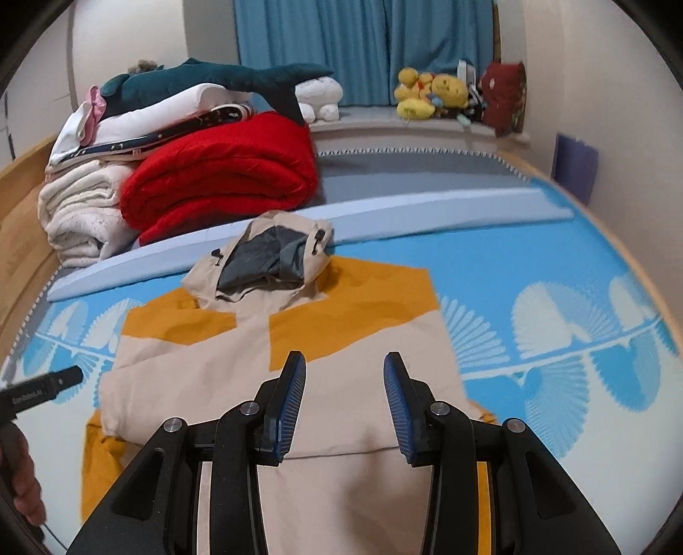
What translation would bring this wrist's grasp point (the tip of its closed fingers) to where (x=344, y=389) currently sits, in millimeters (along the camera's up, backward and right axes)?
(-86, -178, 0)

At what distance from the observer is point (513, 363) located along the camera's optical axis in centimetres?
31.3

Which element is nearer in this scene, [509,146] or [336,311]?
[336,311]

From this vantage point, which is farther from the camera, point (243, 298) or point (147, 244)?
point (147, 244)

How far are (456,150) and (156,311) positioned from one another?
122.4cm

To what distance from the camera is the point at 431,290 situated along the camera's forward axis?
0.406m

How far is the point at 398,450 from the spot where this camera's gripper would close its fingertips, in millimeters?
193

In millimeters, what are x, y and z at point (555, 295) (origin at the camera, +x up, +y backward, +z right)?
(-12, -389, 411)

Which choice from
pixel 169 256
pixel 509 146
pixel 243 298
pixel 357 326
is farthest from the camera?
pixel 509 146

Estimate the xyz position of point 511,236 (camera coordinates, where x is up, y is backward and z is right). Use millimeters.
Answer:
(127, -529, 401)

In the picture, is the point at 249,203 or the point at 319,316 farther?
the point at 249,203

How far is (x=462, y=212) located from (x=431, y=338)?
39.6 cm

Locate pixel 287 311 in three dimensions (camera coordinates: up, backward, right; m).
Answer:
(-0.032, -0.378, -0.082)

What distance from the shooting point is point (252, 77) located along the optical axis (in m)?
0.555

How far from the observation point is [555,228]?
54.5 centimetres

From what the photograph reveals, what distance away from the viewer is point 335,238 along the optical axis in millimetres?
540

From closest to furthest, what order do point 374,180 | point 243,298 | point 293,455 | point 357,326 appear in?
point 293,455, point 357,326, point 243,298, point 374,180

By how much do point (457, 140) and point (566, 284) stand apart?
2.758 ft

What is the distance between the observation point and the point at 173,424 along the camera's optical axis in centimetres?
6.4

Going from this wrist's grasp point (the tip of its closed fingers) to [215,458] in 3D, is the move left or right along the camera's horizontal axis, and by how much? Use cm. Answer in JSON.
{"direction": "left", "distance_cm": 3.6}

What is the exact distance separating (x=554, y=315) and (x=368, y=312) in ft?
1.120

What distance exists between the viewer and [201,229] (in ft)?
2.097

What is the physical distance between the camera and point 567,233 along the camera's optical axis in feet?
1.723

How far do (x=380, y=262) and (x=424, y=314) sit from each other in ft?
0.487

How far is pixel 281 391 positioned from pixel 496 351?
1.154ft

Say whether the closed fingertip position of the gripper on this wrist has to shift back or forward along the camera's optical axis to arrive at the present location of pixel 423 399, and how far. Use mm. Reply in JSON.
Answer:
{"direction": "back", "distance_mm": 45}

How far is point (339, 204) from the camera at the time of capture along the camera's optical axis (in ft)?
2.108
